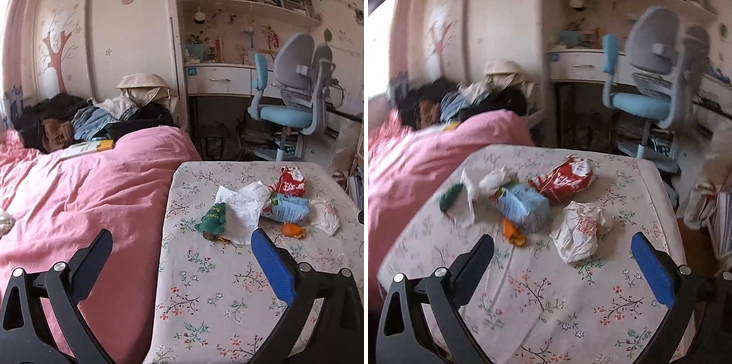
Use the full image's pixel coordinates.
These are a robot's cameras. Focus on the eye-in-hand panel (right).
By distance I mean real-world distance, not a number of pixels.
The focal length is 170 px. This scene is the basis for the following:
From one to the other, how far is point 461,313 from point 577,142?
1.301 metres

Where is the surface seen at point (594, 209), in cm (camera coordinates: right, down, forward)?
(6.6, 4.0, 24.5)

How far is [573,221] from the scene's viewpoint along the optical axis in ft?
0.771

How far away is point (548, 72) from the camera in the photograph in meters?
0.898

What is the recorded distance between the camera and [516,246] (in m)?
0.235

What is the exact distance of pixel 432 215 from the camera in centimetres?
28.8

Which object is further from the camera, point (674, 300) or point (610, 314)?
point (610, 314)

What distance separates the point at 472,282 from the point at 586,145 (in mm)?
1324

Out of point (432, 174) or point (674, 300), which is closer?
point (674, 300)

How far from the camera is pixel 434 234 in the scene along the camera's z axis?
25.1cm

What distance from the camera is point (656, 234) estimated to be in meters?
0.222

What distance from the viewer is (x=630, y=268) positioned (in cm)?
18.6

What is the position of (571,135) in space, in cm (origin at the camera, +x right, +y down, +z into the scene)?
(16.1, -36.4, 130.5)

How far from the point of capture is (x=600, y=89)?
1.282 m

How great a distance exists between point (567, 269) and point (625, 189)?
0.198 metres

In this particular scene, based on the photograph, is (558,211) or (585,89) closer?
(558,211)

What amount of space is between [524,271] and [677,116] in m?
0.622
